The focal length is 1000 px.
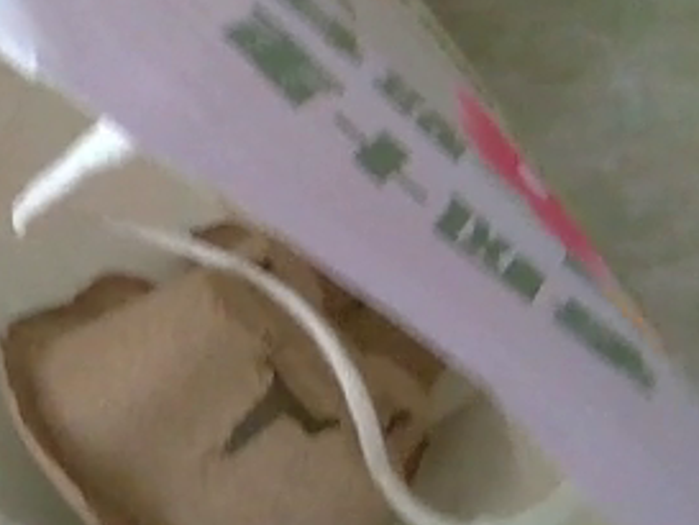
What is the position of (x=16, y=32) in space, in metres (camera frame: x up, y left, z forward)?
(0.028, 0.040, 0.116)

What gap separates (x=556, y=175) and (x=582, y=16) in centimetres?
8.1

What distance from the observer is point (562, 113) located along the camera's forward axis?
1.452 ft

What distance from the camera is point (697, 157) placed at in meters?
0.424

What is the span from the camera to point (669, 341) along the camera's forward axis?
1.299 feet

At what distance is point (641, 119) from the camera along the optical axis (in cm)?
43.6

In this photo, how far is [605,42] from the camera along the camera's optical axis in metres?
0.453

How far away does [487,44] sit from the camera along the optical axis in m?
0.463

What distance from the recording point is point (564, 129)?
0.440 metres

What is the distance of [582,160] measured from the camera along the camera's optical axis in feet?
1.417

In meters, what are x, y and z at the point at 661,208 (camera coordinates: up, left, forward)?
(0.022, -0.122, 0.418)

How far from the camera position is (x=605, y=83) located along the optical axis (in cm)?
44.5

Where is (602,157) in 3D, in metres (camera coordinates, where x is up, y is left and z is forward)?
(0.044, -0.103, 0.431)
